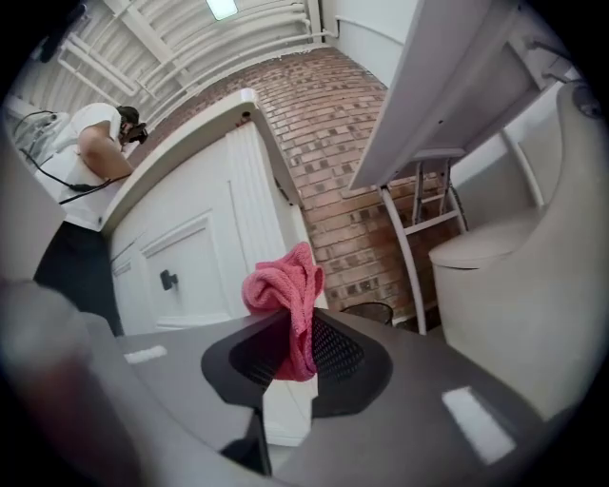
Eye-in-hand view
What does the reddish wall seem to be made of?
Bricks
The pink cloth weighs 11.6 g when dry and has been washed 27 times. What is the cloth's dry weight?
The cloth weighs 11.6 g when dry.
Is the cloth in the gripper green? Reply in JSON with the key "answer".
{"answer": "no"}
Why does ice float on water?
Ice floats because it is less dense than liquid water.
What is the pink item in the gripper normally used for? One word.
Cleaning
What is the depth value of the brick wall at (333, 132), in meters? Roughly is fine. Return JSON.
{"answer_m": 0.67}
